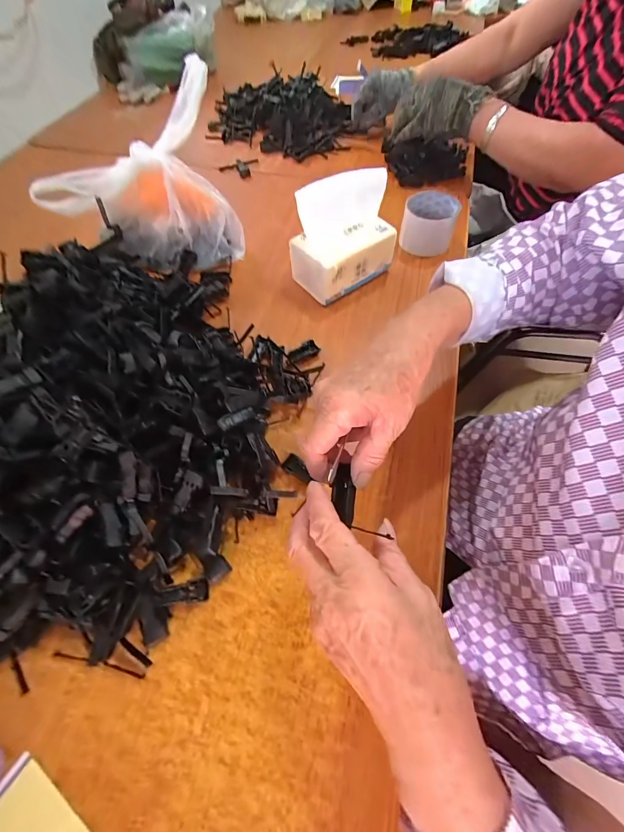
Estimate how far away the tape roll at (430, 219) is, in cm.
56.6
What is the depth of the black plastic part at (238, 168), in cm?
72.3
